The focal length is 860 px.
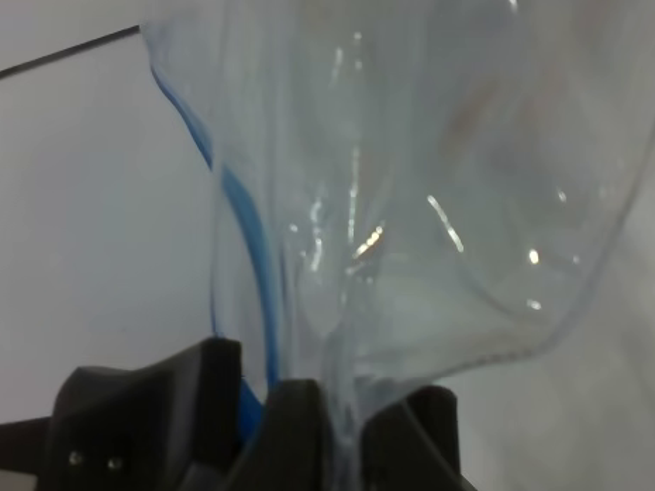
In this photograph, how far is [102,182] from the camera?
534mm

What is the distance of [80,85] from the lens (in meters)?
0.53

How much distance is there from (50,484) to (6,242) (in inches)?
18.52

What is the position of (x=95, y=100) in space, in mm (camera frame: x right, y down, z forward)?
(-143, -90, 526)

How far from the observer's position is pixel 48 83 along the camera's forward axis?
526mm

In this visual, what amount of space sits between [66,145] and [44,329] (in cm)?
11.9

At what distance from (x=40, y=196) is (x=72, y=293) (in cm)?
6.5

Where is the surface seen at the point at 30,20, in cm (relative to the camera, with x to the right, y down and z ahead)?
(-18.2, -13.8, 52.2)

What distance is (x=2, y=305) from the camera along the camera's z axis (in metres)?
0.55

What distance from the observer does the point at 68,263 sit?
54.2 centimetres

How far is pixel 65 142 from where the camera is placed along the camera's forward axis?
532mm

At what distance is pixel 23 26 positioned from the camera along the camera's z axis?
20.68 inches

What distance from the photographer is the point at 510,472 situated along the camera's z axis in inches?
17.41

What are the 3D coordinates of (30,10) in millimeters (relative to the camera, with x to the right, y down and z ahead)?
(-181, -143, 518)

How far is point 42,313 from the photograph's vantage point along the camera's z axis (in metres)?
0.55
